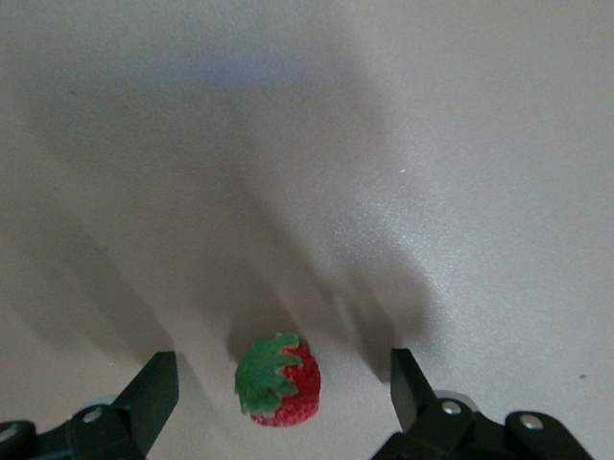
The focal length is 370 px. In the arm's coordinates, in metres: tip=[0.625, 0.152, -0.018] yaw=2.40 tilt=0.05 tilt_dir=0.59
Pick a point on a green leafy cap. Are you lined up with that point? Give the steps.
Green leafy cap: pixel (279, 381)
Spot straight below the gripper: (284, 366)
Error right in the image ≈ 0.001 m
Error up in the image ≈ 0.016 m (measured in the arm's xy plane; from this camera angle, the point appears below the landing spot)
Image right, in the arm's axes = (cos(yaw), sin(yaw)) = (cos(2.40), sin(2.40)) = (-0.737, 0.675)
Image up, in the arm's axes = (-sin(yaw), cos(yaw)) = (-0.675, -0.737)
Move = error right × image right + error up × image up = 0.001 × (-0.737, 0.675) + 0.016 × (-0.675, -0.737) = (-0.012, -0.011) m
Goal = tip + move = (0.625, 0.152) + (-0.012, -0.011) = (0.613, 0.141) m
Distance to move = √((-0.012)² + (-0.011)²) = 0.016 m
Lined up (within 0.02 m)? 0.016 < 0.02, so yes
